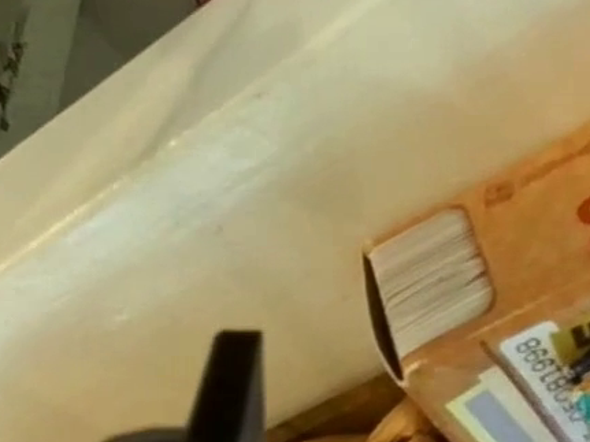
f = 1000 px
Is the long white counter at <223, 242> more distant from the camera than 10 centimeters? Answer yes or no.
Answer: Yes.
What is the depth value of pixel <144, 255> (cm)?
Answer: 26.7 centimeters.
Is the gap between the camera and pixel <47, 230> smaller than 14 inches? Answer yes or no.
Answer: Yes.
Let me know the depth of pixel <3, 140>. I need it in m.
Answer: 0.422 meters.
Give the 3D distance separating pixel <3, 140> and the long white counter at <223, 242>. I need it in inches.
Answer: 7.5 inches.
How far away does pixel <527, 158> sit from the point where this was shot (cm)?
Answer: 25.6 centimeters.
